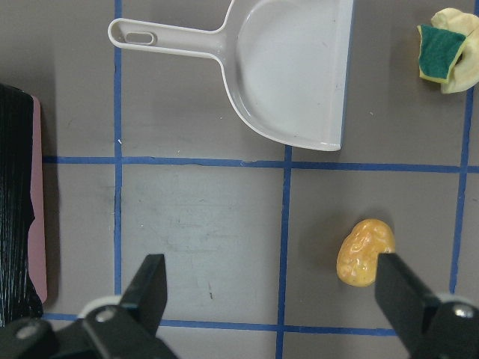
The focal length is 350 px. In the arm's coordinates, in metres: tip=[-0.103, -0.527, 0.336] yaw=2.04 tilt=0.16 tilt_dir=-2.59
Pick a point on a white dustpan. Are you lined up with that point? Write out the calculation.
White dustpan: pixel (292, 75)
Where the gripper would land: (262, 194)
Error right in the picture ≈ 0.041 m
Error up in the picture ≈ 0.162 m
Picture right, in the arm's axes = (cos(yaw), sin(yaw)) = (cos(2.04), sin(2.04)) = (-0.452, 0.892)
Picture up, in the arm's axes = (-sin(yaw), cos(yaw)) = (-0.892, -0.452)
Move = error right × picture right + error up × picture up = 0.041 × (-0.452, 0.892) + 0.162 × (-0.892, -0.452) = (-0.163, -0.037) m
New position = tip + move = (-0.103, -0.527) + (-0.163, -0.037) = (-0.266, -0.564) m
Distance to move = √((-0.163)² + (-0.037)²) = 0.167 m
Lined up (within 0.02 m)? 0.167 ≥ 0.02, so no
